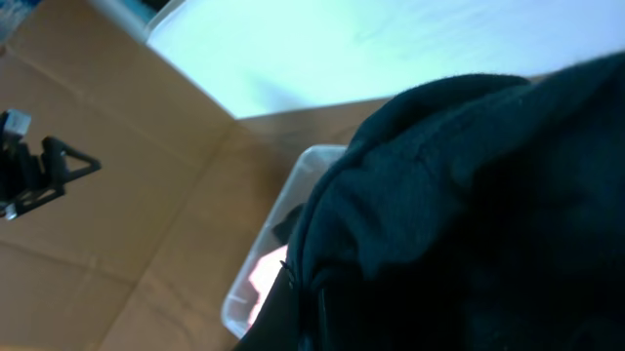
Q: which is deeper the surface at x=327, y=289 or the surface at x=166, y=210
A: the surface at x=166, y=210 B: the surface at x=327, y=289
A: A
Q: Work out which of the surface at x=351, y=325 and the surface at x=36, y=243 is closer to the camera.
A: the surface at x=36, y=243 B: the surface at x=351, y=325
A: B
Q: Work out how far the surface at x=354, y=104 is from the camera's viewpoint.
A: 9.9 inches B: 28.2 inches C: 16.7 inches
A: B
